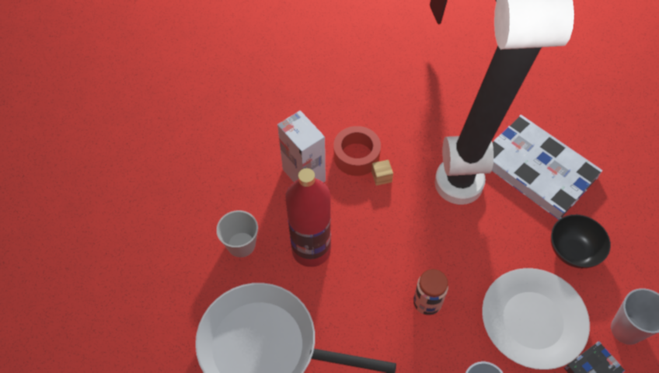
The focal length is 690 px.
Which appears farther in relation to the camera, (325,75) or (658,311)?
(325,75)

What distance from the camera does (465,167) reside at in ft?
4.87

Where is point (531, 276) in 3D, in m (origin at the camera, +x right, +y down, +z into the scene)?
(0.437, 0.194, 1.484)

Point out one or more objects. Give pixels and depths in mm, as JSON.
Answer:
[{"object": "cup", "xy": [238, 232], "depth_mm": 1553}]

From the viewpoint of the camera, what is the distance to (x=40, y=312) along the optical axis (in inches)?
57.65

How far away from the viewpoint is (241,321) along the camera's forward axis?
57.01 inches

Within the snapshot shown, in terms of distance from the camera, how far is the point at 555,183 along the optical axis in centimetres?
158.5

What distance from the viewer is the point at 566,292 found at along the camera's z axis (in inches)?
57.62

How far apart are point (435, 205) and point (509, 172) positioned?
0.19 metres

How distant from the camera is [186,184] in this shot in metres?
1.63

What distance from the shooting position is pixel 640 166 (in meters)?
1.65

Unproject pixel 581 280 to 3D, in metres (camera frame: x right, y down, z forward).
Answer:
(0.548, 0.205, 1.496)

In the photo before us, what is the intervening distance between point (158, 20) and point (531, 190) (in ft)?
3.59

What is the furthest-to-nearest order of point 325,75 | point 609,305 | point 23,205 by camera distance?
1. point 325,75
2. point 23,205
3. point 609,305

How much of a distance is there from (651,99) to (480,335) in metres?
0.80

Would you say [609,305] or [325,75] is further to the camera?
[325,75]

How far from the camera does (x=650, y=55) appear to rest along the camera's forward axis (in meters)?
1.83

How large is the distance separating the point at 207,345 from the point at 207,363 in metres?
0.04
